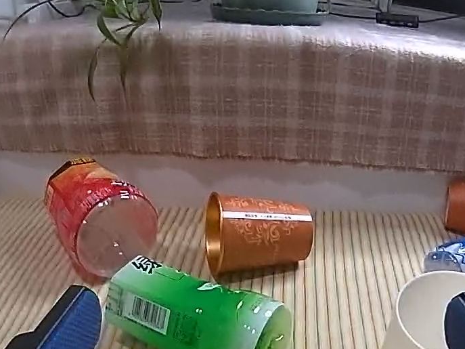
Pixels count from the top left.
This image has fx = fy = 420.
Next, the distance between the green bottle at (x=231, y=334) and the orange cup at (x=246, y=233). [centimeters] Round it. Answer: 12 cm
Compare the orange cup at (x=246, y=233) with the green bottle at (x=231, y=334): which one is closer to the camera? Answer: the green bottle
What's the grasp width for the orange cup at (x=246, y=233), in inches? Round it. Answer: 2 in
